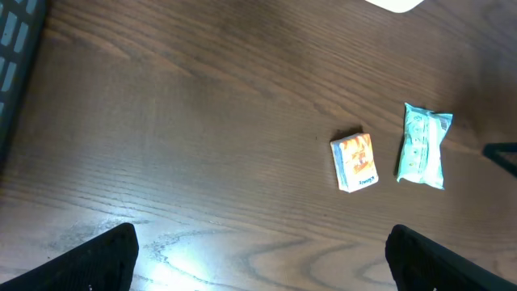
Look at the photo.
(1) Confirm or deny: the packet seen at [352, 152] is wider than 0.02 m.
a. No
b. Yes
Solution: b
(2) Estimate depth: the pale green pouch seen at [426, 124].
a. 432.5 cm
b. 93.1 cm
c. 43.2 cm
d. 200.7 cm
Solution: c
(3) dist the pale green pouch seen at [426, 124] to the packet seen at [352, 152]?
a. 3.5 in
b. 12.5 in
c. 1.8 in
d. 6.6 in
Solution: d
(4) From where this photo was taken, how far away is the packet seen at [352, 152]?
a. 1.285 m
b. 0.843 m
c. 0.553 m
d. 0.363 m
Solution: d
